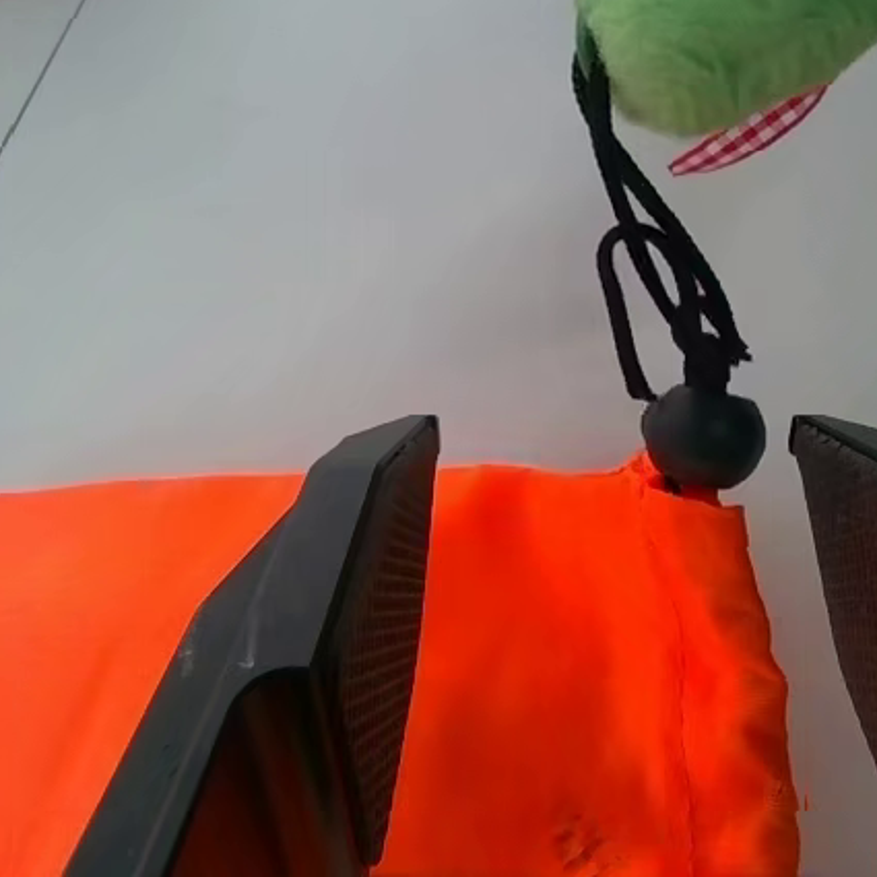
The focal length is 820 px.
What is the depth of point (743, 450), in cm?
10.9
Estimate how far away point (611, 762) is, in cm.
10.3
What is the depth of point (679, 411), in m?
0.11
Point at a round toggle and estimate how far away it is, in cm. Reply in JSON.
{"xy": [706, 440], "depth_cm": 10.8}
